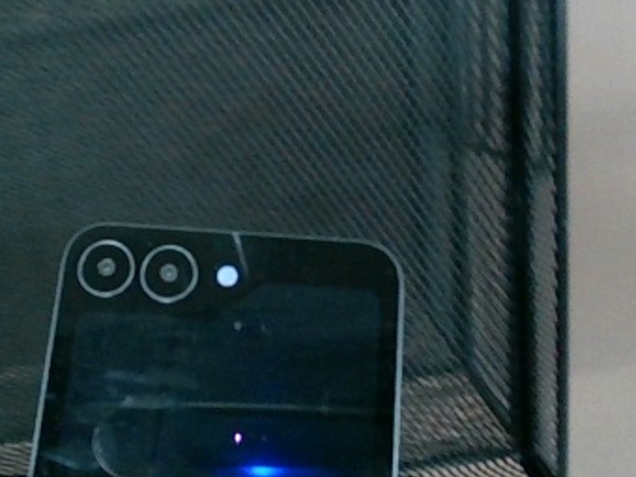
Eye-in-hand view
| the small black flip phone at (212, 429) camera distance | 14.6 centimetres |
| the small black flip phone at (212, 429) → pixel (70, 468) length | 3.0 centimetres |
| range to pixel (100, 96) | 32.6 centimetres |
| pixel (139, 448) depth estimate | 14.4 centimetres |
